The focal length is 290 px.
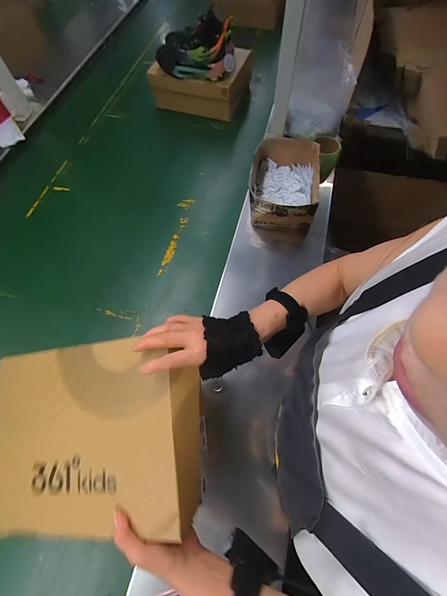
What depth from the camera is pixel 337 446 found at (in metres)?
0.236

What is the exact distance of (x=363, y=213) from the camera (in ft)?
3.980

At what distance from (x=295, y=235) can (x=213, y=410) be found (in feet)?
1.674

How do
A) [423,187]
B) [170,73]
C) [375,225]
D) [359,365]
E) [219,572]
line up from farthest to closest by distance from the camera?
[375,225]
[423,187]
[170,73]
[219,572]
[359,365]

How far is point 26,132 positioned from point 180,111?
54.9cm

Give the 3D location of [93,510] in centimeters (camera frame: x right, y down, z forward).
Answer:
(-16.3, 26.7, 36.0)

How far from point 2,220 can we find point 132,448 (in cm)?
84.5

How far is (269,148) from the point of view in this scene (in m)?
0.813

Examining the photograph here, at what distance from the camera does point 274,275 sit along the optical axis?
0.902 meters

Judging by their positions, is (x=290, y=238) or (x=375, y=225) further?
(x=375, y=225)

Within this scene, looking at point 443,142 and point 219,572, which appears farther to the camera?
point 443,142

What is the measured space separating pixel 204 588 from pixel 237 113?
1.202 meters

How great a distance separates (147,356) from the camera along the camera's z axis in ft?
1.247

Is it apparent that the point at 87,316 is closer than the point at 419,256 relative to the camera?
No

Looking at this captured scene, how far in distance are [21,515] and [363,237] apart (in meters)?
1.385

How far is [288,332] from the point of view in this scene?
0.440 meters

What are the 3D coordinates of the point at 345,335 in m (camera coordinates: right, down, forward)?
(0.124, 0.038, 0.292)

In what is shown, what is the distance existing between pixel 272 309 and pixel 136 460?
0.862ft

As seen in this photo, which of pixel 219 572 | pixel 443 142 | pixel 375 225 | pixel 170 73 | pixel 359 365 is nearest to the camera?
pixel 359 365

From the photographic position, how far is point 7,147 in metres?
0.937

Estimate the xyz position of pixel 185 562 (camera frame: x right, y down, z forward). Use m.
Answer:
(-0.045, 0.313, 0.339)

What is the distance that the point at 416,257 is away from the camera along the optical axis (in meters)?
0.262

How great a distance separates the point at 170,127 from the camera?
1.089 metres
